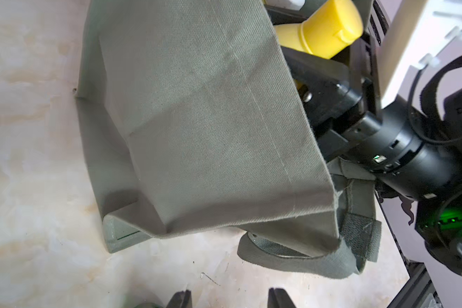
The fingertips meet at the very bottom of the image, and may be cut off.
Operator: How far should the hand move laterally to line up with the small yellow-capped plastic bottle near (322, 26)?
a. 2.2 in to the left
b. 2.2 in to the right
Robot: b
Operator: fingertips to the small yellow-capped plastic bottle near (322, 26), forward component along the gripper's pointing direction only?
a. 3.9 in
b. 6.8 in
c. 2.3 in
Robot: a
Operator: Up or down relative to the camera picture to get the arm pointing at the small yellow-capped plastic bottle near (322, 26)?
a. up
b. down
Robot: a
